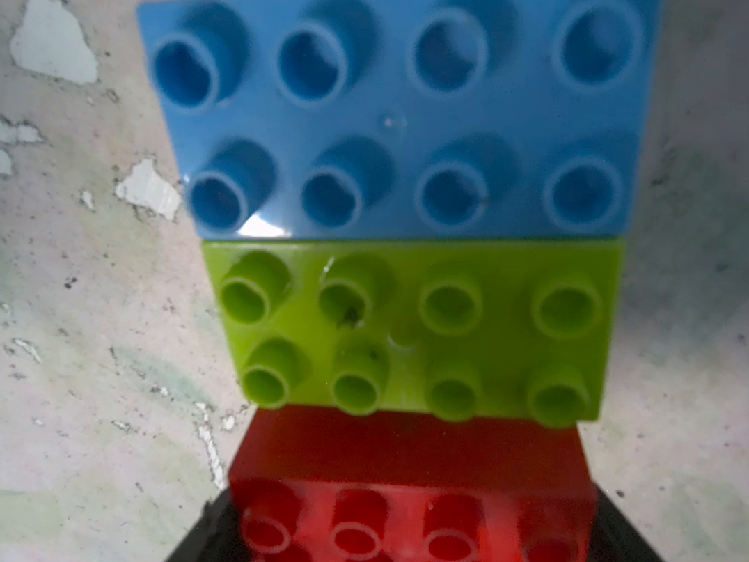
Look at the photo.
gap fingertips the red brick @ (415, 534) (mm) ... 13
